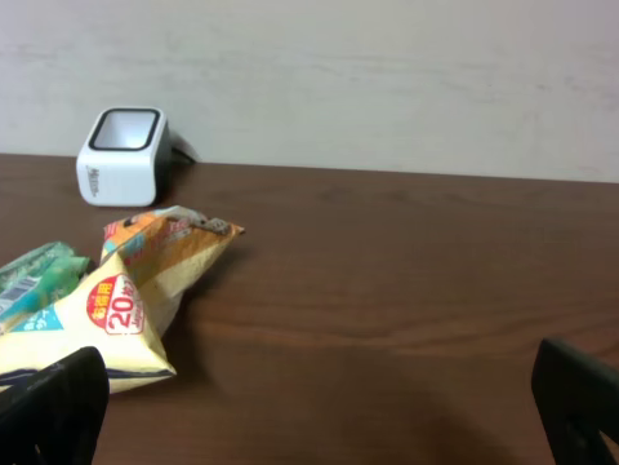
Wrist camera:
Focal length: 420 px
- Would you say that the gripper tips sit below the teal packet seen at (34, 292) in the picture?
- Yes.
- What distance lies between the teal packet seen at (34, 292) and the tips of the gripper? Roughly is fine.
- About 27 centimeters from the teal packet seen at (34, 292).
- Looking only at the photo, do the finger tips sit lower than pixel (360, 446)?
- No.
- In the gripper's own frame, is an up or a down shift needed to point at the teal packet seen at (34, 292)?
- To aim directly at the teal packet seen at (34, 292), the end effector must shift, in its own frame, down.
